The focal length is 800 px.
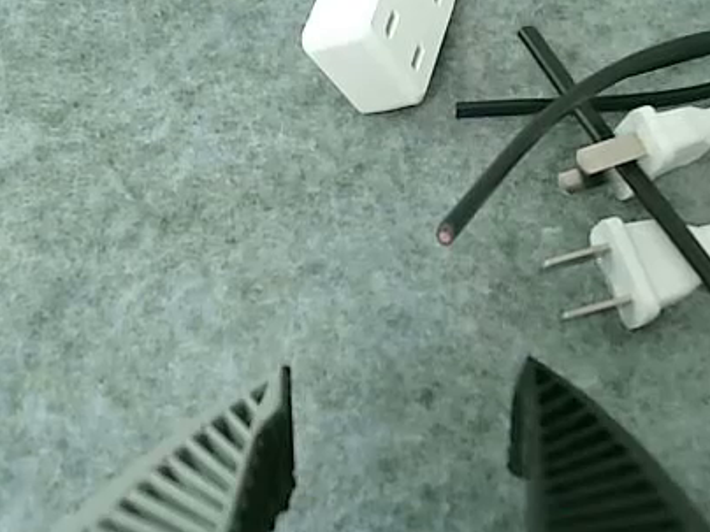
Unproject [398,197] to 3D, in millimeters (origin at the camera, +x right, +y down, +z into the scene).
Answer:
(9, -15, 170)

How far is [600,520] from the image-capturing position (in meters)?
0.08

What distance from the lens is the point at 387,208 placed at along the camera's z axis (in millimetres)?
170

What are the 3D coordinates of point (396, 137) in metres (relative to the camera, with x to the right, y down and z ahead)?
(0.009, -0.028, 0.175)

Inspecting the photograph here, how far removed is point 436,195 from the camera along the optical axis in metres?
0.17

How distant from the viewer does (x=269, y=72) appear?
179 millimetres

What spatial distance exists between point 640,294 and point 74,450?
112 millimetres

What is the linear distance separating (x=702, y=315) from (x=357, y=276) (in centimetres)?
6.9

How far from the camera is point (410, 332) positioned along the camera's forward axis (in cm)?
16.3

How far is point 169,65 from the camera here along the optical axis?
0.588 feet

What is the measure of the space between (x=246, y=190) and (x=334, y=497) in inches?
2.60

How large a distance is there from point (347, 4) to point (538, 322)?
75 millimetres

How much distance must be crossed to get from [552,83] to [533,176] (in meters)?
0.02

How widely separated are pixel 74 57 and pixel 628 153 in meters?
0.12

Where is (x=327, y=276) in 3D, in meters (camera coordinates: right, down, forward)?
(-0.006, 0.002, 0.166)

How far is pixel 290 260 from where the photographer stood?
167mm

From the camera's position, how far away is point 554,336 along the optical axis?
0.16 m

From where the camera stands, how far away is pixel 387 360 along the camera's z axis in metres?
0.16
